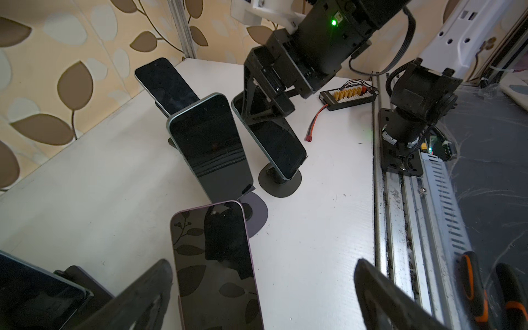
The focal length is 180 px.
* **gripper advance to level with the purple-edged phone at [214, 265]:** 2.0 inches
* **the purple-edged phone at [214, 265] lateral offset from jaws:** 1.8 inches to the left
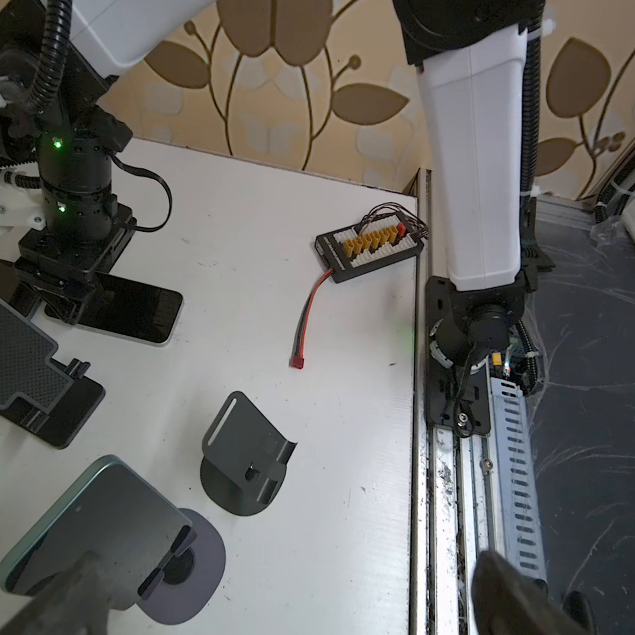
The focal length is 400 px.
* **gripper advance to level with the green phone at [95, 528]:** 3.5 inches
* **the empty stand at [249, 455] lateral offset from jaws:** 1.5 inches to the left
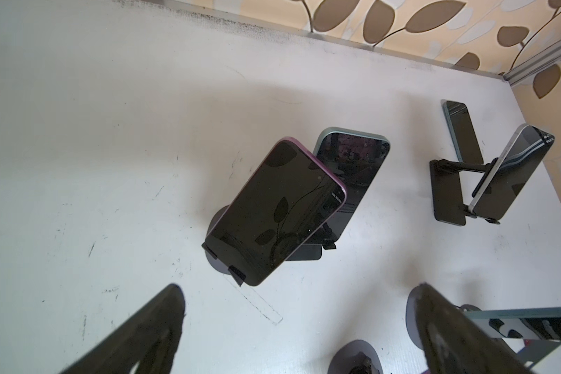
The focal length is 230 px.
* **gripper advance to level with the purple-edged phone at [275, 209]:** 3.9 inches
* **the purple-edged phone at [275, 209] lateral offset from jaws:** 0.9 inches to the left
